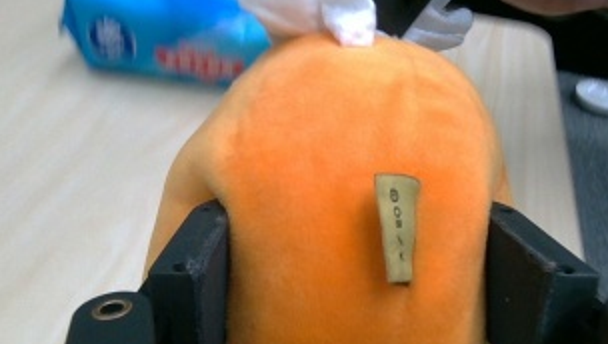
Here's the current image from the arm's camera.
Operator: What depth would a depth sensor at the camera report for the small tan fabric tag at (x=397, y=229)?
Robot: 7.6 centimetres.
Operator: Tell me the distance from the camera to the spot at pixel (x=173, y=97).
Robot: 30.6 centimetres.
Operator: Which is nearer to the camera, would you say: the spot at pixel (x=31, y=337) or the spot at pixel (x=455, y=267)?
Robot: The spot at pixel (x=455, y=267).
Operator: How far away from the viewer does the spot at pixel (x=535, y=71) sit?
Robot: 35.2 centimetres.
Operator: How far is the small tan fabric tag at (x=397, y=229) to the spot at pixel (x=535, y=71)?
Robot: 33.7 centimetres.
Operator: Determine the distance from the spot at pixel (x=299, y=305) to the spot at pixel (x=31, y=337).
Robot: 16.2 centimetres.
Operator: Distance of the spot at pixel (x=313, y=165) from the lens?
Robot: 8.4 centimetres.
